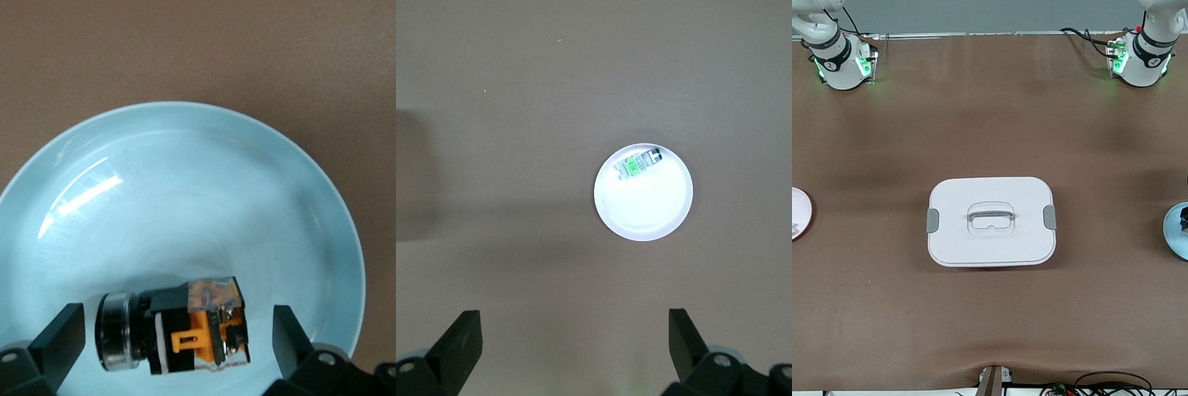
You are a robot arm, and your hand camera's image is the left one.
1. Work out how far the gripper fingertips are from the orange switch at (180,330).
I'd put it at 2.8 cm.
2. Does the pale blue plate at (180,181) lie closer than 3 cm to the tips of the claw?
no
